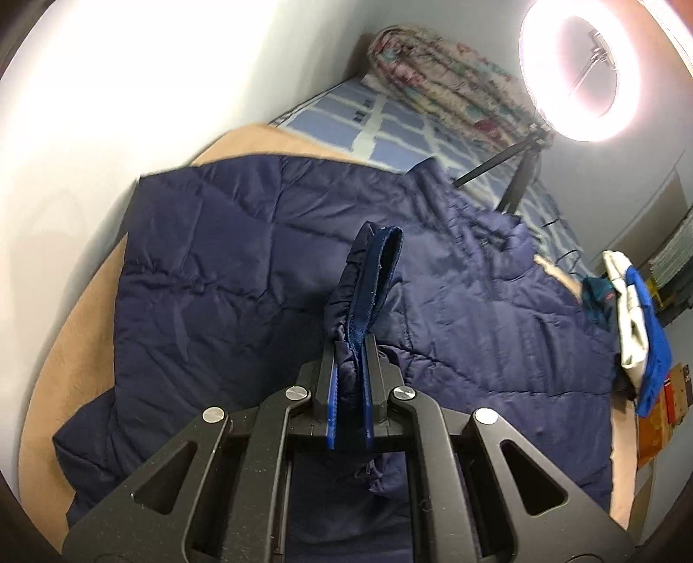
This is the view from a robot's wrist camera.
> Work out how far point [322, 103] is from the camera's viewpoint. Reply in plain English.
The camera is separated from point [322, 103] by 476 mm.
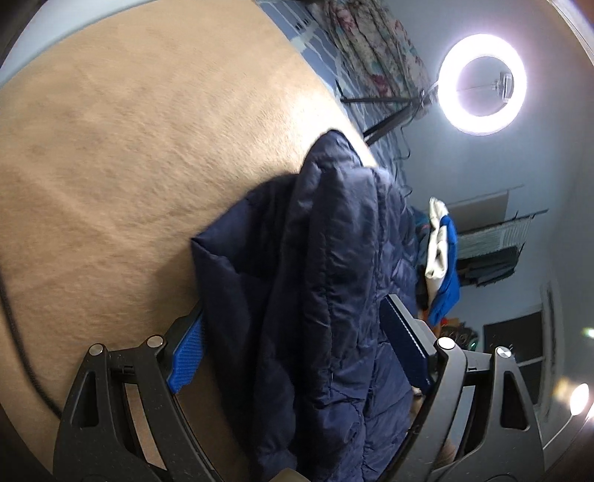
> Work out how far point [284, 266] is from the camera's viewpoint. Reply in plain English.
The camera is separated from point [284, 266] by 116 mm.
